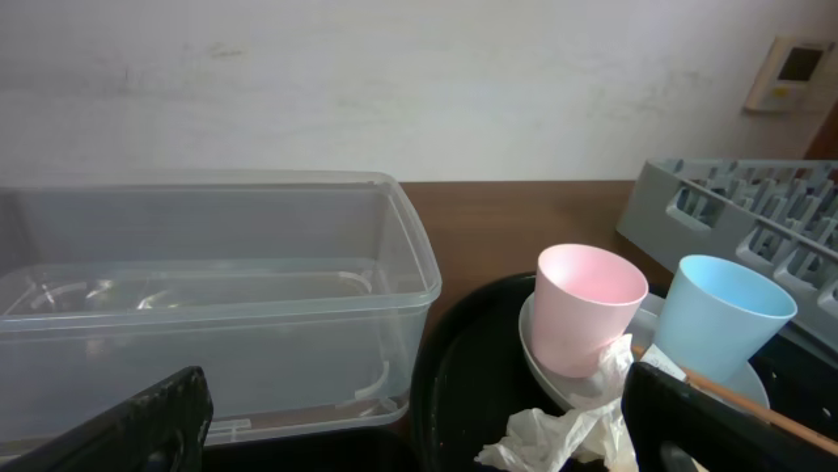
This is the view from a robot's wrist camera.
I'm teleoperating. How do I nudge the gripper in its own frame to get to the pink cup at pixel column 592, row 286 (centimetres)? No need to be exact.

right: 14 cm, then down: 11 cm, then forward: 22 cm

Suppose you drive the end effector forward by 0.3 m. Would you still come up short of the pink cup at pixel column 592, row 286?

nope

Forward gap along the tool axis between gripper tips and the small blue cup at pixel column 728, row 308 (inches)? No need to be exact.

7 in

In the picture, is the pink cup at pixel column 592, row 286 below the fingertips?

nope

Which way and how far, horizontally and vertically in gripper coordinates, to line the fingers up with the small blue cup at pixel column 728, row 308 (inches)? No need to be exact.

right: 8 in, then down: 4 in

